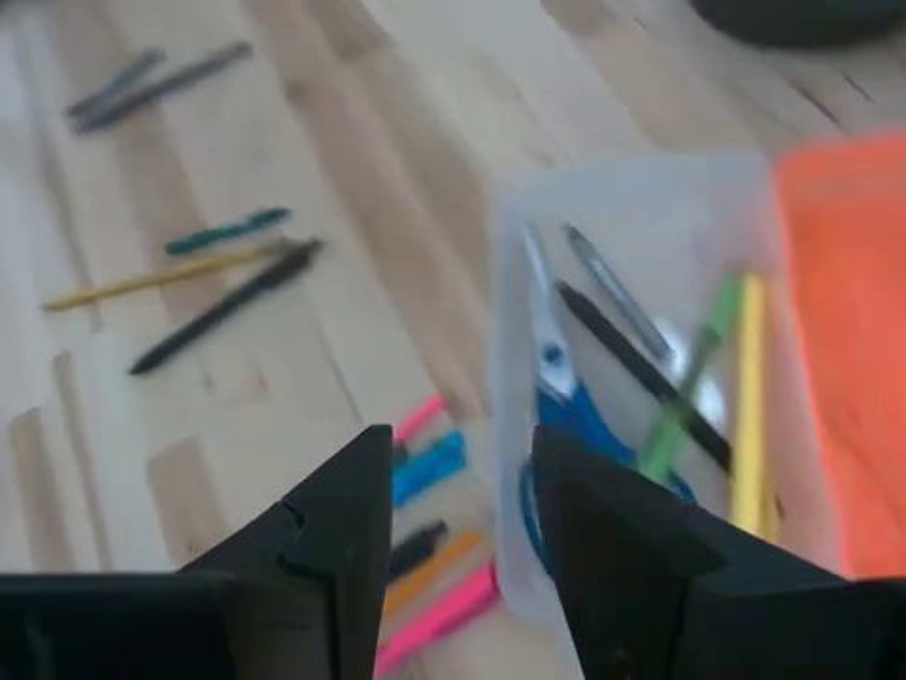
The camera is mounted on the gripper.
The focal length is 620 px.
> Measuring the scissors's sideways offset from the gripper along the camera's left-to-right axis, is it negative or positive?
Positive.
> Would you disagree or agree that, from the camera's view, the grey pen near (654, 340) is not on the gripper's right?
Disagree.
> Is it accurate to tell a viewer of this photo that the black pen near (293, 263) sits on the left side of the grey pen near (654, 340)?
Yes.
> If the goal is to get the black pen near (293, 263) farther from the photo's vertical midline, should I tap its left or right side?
Right.
